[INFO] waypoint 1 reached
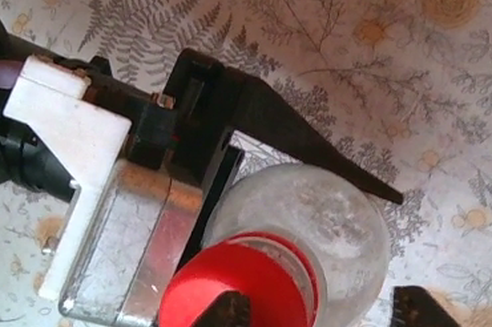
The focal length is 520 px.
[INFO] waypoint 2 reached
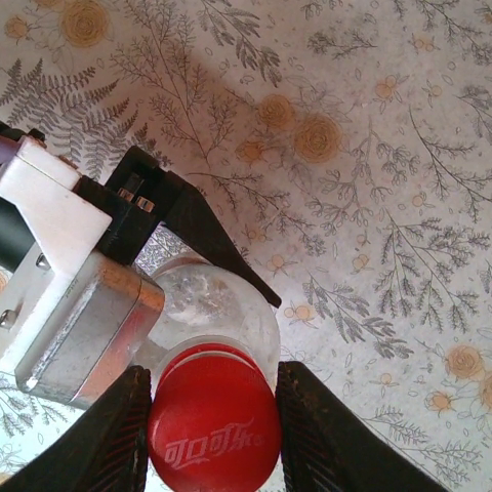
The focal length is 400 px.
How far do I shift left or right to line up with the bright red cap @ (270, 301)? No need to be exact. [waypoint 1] Left: 0.01 metres.
